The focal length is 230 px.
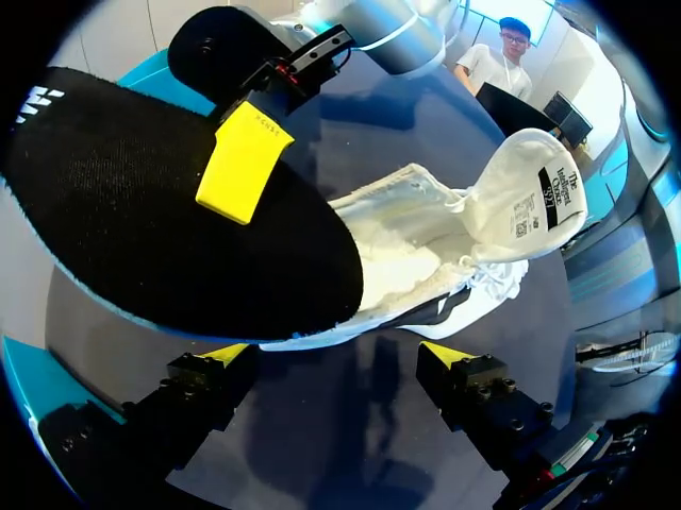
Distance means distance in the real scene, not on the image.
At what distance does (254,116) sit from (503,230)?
0.483 feet

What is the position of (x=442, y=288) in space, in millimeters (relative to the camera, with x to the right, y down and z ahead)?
(52, 14, 104)

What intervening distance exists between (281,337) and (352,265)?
5.2 centimetres

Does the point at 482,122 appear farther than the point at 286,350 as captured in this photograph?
Yes

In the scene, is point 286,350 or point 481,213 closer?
point 481,213

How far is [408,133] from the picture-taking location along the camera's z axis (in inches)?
12.04

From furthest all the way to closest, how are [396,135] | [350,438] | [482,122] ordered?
[482,122] > [396,135] > [350,438]

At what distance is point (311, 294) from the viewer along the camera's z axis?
0.262 feet

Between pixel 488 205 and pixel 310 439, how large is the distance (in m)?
0.23

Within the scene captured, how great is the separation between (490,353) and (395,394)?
0.12 m

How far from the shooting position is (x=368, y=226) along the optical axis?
159mm

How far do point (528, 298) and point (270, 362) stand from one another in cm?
31.6

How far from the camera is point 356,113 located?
1.029ft

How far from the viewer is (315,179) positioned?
24.8 cm

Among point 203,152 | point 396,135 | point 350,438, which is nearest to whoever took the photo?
point 203,152

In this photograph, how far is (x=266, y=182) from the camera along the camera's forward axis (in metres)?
0.08

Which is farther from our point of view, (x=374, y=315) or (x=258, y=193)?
(x=374, y=315)

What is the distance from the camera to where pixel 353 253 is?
109mm

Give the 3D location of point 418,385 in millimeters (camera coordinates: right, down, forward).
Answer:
(73, 115, 174)

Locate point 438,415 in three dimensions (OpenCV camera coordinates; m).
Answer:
(0.096, 0.150, 0.162)

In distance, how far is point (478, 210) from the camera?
4.92 inches

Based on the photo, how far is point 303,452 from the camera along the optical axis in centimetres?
14.2

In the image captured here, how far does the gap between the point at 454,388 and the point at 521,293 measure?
246 mm
